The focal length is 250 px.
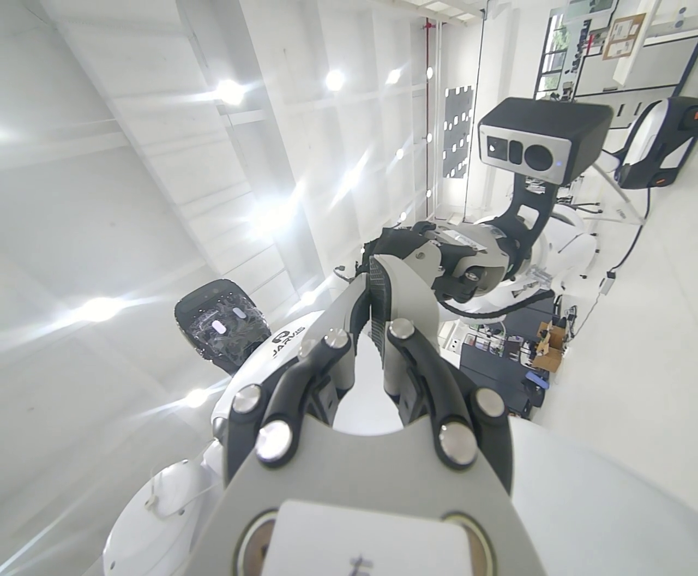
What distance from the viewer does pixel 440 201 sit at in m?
8.184

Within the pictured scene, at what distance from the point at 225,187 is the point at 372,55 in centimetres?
442.7

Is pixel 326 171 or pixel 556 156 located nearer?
pixel 556 156

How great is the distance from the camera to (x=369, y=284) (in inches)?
4.56

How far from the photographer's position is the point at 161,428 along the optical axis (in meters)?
3.877

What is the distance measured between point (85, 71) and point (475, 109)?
744.3cm

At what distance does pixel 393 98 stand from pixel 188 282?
20.328 feet

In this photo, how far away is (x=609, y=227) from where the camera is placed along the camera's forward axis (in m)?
3.162

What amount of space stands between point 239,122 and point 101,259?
2796mm

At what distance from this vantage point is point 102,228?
10.424ft

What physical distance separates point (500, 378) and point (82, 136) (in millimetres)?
6778

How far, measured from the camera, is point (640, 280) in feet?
6.942

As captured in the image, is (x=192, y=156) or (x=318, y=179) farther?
(x=318, y=179)

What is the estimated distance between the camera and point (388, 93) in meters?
6.004

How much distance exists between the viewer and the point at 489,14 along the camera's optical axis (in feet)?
18.236

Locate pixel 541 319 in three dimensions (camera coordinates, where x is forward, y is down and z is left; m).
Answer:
(3.929, 0.809, -2.784)

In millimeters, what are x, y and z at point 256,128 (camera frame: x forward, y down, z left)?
(4223, -2455, 1975)

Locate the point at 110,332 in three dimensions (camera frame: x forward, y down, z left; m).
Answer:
(3.366, 0.871, 3.590)

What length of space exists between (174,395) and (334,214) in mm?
4489

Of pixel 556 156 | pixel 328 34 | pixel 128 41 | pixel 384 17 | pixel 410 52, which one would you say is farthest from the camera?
pixel 410 52

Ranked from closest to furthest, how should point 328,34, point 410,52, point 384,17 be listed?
point 328,34
point 384,17
point 410,52

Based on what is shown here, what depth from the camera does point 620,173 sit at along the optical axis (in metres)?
2.185
